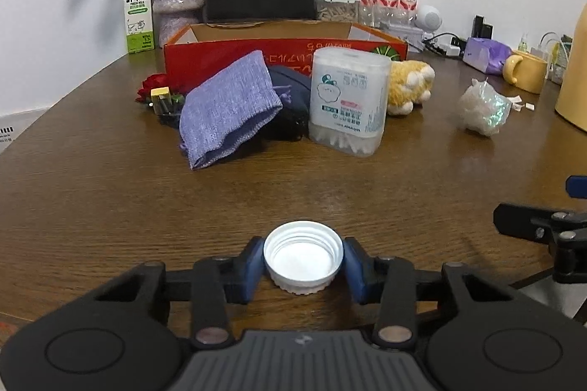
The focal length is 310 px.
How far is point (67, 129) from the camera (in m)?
0.31
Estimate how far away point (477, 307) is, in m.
0.07
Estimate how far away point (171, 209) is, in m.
0.20
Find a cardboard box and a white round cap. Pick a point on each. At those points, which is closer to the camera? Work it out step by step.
Cardboard box: pixel (201, 50), depth ~ 34.9 cm
White round cap: pixel (303, 254), depth ~ 15.2 cm
Depths: 15.2 < 34.9
Closer: white round cap
